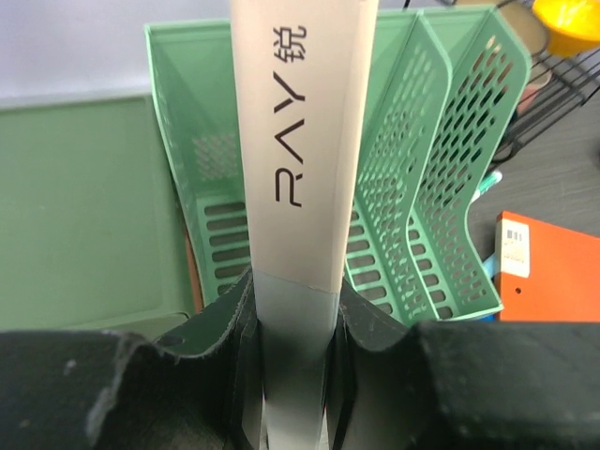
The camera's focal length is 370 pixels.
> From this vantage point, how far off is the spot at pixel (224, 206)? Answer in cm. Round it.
About 53 centimeters.
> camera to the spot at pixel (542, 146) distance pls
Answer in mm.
Looks like 656 millimeters.
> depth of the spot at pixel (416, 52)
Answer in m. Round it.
That's 0.34 meters.
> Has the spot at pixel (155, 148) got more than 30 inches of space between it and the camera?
No.
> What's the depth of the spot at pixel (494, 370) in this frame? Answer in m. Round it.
Around 0.03 meters.
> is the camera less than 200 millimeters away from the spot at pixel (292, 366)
Yes.
